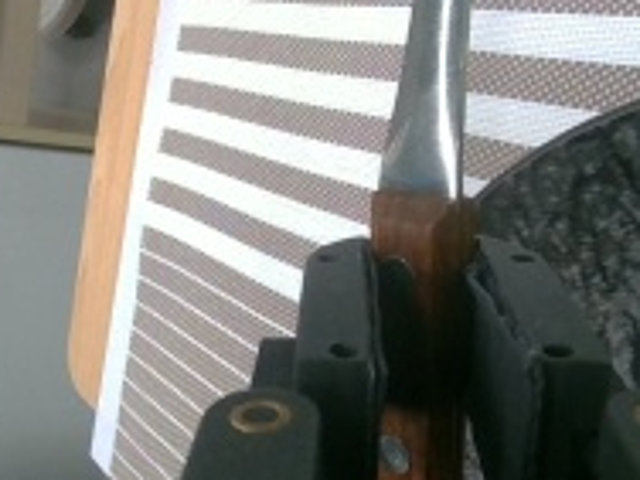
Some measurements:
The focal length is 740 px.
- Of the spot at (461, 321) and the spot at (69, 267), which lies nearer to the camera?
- the spot at (461, 321)
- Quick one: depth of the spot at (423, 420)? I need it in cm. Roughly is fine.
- 9 cm
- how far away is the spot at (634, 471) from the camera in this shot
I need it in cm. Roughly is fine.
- 6 cm
